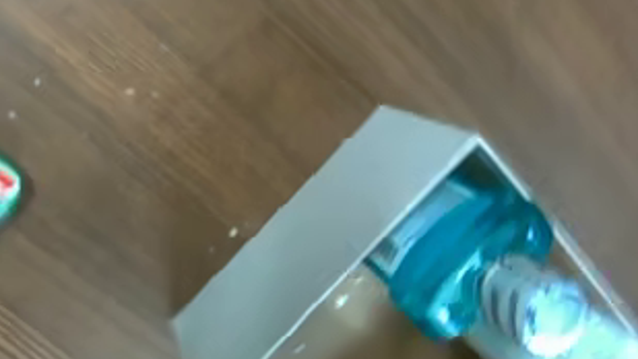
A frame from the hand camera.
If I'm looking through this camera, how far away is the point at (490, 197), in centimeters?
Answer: About 32.6 cm from the camera.
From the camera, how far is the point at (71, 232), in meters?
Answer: Approximately 0.366 m.
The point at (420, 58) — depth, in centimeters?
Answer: It's about 41.2 cm away.
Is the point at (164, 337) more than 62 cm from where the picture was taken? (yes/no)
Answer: No.
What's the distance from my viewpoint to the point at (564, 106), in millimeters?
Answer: I'd estimate 454 mm.
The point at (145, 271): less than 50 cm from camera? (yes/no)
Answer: Yes.
